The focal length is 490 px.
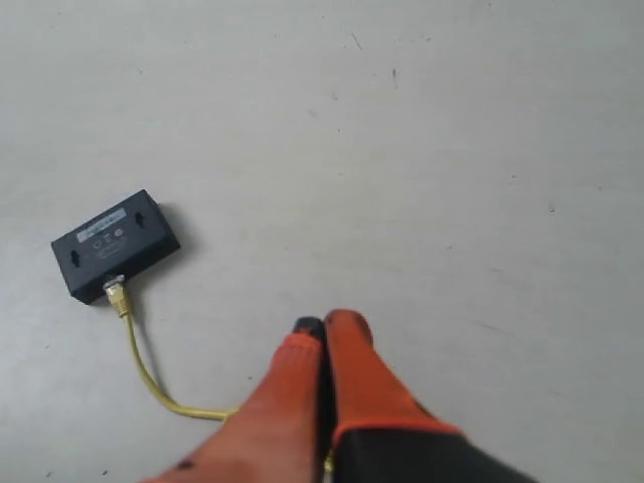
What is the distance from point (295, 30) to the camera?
498 mm

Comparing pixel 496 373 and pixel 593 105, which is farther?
pixel 593 105

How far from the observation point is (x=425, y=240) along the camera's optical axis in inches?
14.63

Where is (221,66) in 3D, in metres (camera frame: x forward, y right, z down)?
(0.490, -0.097, -0.151)

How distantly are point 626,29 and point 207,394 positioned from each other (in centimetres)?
45.7

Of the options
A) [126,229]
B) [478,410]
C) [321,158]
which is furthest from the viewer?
[321,158]

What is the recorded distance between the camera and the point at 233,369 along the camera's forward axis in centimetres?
34.7

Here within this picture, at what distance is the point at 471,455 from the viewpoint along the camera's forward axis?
0.063 meters

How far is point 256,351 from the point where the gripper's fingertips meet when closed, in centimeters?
24.3

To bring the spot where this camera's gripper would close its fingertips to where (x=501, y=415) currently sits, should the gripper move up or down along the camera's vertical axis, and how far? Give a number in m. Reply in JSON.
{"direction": "down", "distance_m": 0.087}

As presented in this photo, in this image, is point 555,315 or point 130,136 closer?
point 555,315

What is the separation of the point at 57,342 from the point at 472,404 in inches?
11.82

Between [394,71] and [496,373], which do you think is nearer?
[496,373]

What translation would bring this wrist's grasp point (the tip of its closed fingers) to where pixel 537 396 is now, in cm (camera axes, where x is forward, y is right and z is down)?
(19.1, 13.3, 7.6)

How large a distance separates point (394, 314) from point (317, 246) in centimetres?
7.9

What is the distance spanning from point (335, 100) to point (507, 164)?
6.25 inches

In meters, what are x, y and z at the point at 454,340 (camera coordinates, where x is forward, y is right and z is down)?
(0.335, 0.090, 0.081)

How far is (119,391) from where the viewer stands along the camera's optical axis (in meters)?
0.352

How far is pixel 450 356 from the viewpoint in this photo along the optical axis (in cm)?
33.0

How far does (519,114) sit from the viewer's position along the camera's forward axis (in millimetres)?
411

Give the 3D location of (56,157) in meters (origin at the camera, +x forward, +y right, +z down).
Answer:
(0.466, -0.245, -0.059)

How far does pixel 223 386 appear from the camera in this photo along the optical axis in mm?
343

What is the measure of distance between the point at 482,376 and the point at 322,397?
0.258 metres

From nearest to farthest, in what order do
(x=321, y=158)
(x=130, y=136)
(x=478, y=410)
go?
(x=478, y=410) → (x=321, y=158) → (x=130, y=136)

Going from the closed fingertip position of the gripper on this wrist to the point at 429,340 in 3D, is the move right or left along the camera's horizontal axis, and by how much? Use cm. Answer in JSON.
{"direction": "right", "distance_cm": 7.2}

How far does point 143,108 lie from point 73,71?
10.4 cm

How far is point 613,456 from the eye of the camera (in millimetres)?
290
